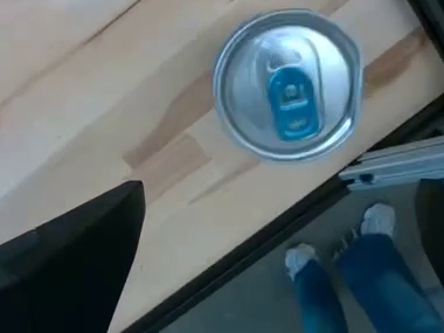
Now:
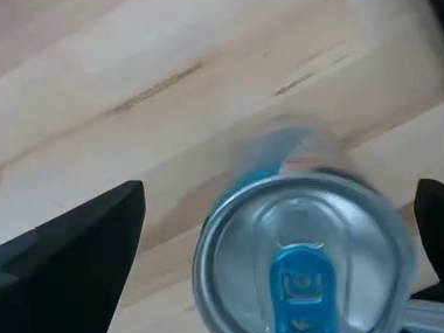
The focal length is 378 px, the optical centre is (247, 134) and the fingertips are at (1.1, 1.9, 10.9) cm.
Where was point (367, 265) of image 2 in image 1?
[331, 70]
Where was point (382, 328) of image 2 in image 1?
[349, 113]
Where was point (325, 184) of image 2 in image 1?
[292, 18]
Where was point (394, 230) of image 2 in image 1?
[345, 43]
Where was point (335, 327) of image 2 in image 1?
[320, 120]
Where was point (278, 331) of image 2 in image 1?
[280, 132]
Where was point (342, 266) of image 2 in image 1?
[315, 75]
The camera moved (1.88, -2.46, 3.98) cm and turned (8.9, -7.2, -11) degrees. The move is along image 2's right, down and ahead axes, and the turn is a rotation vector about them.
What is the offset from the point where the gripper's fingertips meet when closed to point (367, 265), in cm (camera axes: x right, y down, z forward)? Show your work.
Same point in image 1: (331, 70)
Lens distortion: small
Without the rotation = (331, 70) rotated by (-8.9, 7.2, 11) degrees = (387, 150)
Disparity in y = 150 - 265 = -115 px
Pixels from centre = 150 - 134 = 16 px
Depth = (focal length * move down - pixels from centre * move ahead) / disparity = (378 * (-2.46) - 16 * 3.98) / (-115) = (-929.88 - 63.68) / (-115) = -993.56 / (-115) = 8.6 cm
Right of the camera = (x - centre x) * depth / focal length = (367 - 247) * 8.6 / 378 = 2.7 cm
Down from the camera = (y - centre y) * depth / focal length = (265 - 134) * 8.6 / 378 = 3.0 cm
Offset = (right, down, depth) - fingertips = (2.7, 3.0, 8.6) - (1.1, 1.9, 10.9) = (1.6, 1.1, -2.3) cm
Would closing now pinch that exact spot? maybe
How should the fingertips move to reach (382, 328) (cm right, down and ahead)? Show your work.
Same point in image 1: (349, 113)
Lens distortion: small
Without the rotation = (349, 113) rotated by (-8.9, 7.2, 11) degrees = (399, 198)
Disparity in y = 198 - 328 = -130 px
Pixels from centre = 198 - 134 = 64 px
Depth = (focal length * move down - pixels from centre * move ahead) / disparity = (378 * (-2.46) - 64 * 3.98) / (-130) = (-929.88 - 254.72) / (-130) = -1184.6 / (-130) = 9.1 cm
Right of the camera = (x - centre x) * depth / focal length = (382 - 247) * 9.1 / 378 = 3.2 cm
Down from the camera = (y - centre y) * depth / focal length = (328 - 134) * 9.1 / 378 = 4.7 cm
Offset = (right, down, depth) - fingertips = (3.2, 4.7, 9.1) - (1.1, 1.9, 10.9) = (2.1, 2.8, -1.8) cm
Would closing now pinch that exact spot? no
